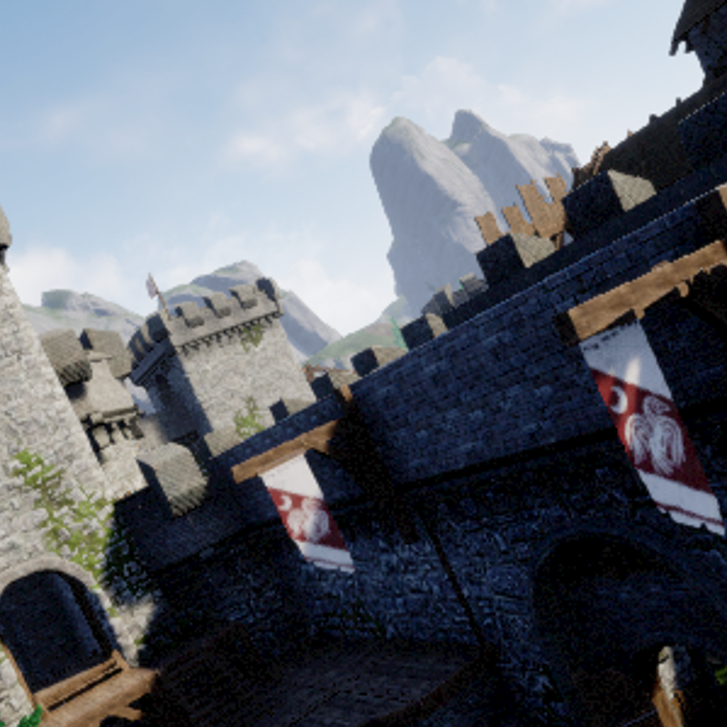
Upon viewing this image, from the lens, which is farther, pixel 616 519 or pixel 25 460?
pixel 25 460

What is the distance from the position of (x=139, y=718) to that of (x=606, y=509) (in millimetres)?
14793

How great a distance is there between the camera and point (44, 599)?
30.0 metres

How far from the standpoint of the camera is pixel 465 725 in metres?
17.1

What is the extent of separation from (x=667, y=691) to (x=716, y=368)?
34.4ft

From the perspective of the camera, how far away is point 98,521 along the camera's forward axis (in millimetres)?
24528

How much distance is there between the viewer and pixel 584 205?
1668 centimetres

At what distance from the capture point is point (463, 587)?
17.9 m

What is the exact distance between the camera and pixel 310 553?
53.1ft

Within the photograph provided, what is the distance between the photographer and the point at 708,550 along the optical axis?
1218 centimetres

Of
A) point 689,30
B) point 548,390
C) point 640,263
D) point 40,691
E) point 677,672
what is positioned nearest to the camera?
point 640,263

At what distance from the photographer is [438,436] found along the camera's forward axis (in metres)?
16.0

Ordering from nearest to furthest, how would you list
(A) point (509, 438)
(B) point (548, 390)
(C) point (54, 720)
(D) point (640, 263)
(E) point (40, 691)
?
(D) point (640, 263) → (B) point (548, 390) → (A) point (509, 438) → (C) point (54, 720) → (E) point (40, 691)

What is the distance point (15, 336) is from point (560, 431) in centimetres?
1859

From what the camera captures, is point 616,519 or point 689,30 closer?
point 616,519

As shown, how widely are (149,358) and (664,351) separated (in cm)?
5778

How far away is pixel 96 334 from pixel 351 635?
55.2 ft

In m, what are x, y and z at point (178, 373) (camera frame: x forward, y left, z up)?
(62.26, 14.50, -1.28)

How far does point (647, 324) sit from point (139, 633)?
63.5ft

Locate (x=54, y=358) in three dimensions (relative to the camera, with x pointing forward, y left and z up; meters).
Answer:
(28.96, 11.22, -0.07)

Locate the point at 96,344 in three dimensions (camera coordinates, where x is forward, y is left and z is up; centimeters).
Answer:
(3233, 1083, 51)

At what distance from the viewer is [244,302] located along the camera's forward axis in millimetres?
64883
